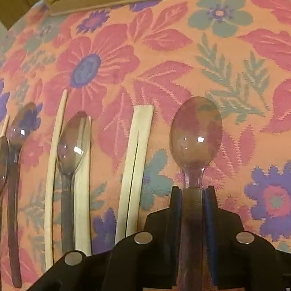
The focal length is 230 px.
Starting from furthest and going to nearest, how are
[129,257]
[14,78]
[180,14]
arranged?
[14,78] → [180,14] → [129,257]

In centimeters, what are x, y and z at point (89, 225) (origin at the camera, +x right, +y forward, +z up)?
(-3.9, 14.0, -5.2)

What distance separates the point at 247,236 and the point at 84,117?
141 millimetres

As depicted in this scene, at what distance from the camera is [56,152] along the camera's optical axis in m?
0.168

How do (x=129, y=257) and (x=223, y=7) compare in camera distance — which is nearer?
(x=129, y=257)

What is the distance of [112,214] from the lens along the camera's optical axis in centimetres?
13.9

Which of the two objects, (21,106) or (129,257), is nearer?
(129,257)

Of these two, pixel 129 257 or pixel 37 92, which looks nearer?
pixel 129 257

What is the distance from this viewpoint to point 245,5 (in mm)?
171

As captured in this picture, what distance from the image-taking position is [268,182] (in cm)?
11.5

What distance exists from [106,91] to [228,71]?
9.6cm

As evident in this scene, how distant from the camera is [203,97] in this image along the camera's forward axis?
0.475ft

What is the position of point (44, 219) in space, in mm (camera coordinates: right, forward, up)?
(-78, 151, -55)

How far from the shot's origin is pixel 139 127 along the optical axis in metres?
0.150

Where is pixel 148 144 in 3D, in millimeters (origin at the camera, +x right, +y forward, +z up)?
(2, 148, 1)

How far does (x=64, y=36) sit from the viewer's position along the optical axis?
0.232 metres

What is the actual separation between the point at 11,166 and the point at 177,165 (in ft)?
0.493

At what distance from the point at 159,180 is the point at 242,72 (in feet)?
0.316

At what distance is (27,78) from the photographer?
0.225 metres

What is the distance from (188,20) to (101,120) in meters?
0.119

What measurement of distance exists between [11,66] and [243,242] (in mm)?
317

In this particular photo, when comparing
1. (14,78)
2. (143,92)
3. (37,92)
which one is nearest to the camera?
(143,92)

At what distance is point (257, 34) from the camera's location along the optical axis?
0.154 m
